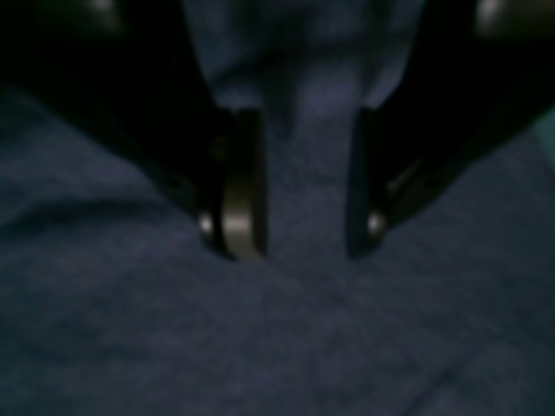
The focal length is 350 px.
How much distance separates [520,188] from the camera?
21.6 centimetres

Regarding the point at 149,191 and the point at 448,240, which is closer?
the point at 149,191

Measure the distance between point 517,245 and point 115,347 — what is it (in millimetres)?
218

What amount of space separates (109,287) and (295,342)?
80 mm

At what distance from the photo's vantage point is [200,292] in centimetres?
14.7

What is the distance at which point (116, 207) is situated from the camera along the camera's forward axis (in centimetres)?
13.8

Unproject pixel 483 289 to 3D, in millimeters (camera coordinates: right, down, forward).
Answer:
(117, 47, 201)

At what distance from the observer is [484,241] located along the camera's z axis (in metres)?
0.204

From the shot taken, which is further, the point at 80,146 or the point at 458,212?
the point at 458,212

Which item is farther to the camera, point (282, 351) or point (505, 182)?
point (505, 182)

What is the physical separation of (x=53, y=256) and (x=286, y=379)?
10.2 cm

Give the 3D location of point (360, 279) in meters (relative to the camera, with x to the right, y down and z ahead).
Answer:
(0.042, 0.037, 0.175)

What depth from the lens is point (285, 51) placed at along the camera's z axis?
16.4cm

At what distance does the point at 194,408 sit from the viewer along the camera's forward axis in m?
0.144

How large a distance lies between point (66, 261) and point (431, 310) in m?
0.168

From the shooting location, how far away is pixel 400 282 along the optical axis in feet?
0.600

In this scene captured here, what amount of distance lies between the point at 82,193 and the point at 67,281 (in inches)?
1.19

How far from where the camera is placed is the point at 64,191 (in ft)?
0.434

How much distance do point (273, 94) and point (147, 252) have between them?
0.087 m

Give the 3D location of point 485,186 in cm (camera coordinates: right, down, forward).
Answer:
(12.4, -1.3, 20.7)

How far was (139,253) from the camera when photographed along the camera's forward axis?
0.140 metres
